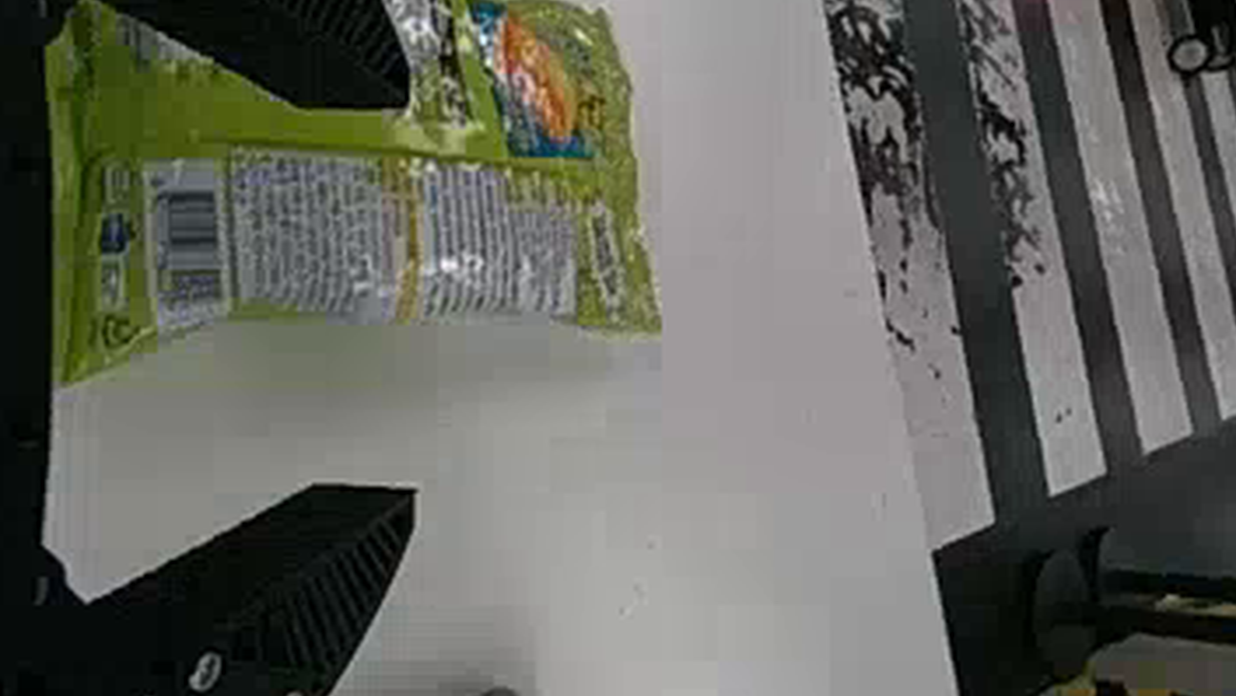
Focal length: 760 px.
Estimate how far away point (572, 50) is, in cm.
35.1
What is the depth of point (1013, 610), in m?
1.950
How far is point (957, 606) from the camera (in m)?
1.795
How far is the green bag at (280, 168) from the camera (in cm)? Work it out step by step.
Real size ≈ 21.1 cm
Endpoints: (80, 185), (628, 139)
Size in the image = √((628 - 80)² + (185 - 139)²) = 550 px
Distance from the camera = focal length · real size / size in the image = 760 · 21.1 / 550 = 29.2 cm
